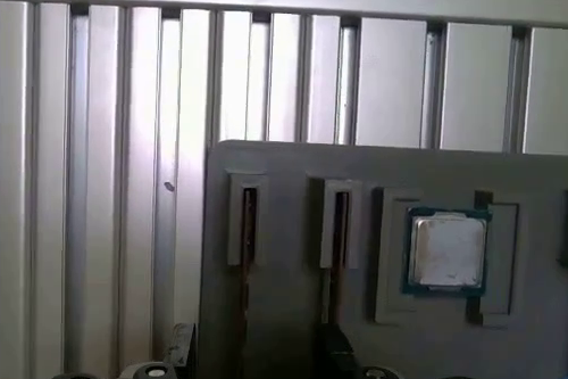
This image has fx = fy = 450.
the small square silver processor chip @ [448, 240], width
1) 0.3 inches 2) 0.2 inches 3) 0.6 inches 4) 1.3 inches
4)
